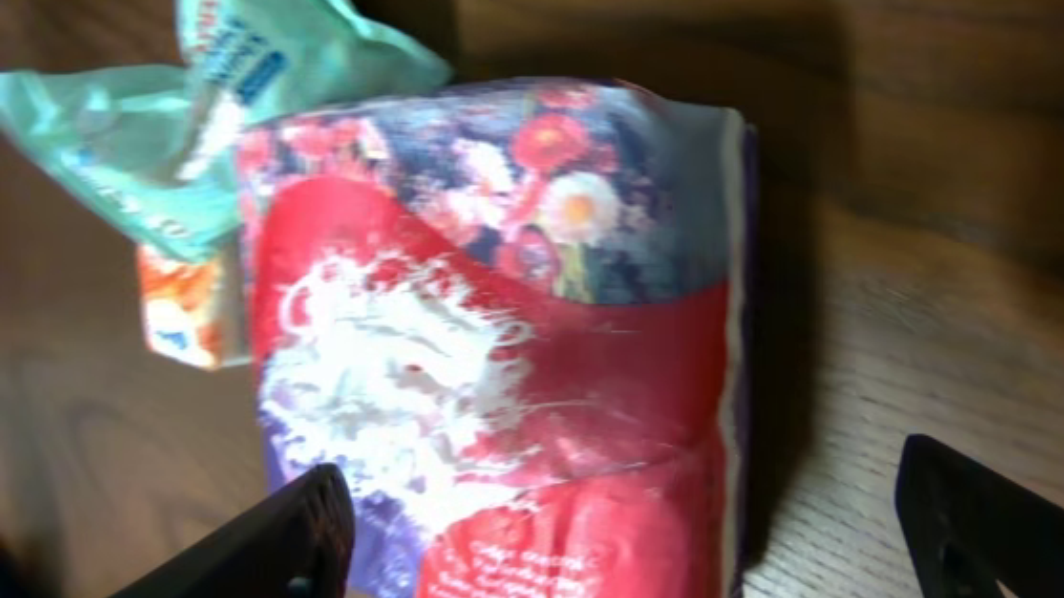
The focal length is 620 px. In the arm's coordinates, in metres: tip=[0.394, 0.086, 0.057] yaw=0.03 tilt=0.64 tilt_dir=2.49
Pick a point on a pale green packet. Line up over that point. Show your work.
Pale green packet: pixel (125, 128)
Going straight down, the gripper lands at: (644, 477)
Offset right in the picture: about -0.172 m
Offset up in the picture: about 0.074 m
Picture right, in the arm's axes = (cos(yaw), sin(yaw)) = (cos(0.03), sin(0.03)) = (1.000, 0.030)
Picture up, in the arm's axes = (-sin(yaw), cos(yaw)) = (-0.030, 1.000)
Move = offset right * picture right + offset up * picture up = -0.172 * (1.000, 0.030) + 0.074 * (-0.030, 1.000) = (-0.174, 0.069) m
Target = tip + move = (0.394, 0.086) + (-0.174, 0.069) = (0.220, 0.155) m
Length of the move = sqrt((-0.174)^2 + 0.069^2) = 0.187 m
Lined up before the move (within 0.02 m)? 0.187 >= 0.02, so no
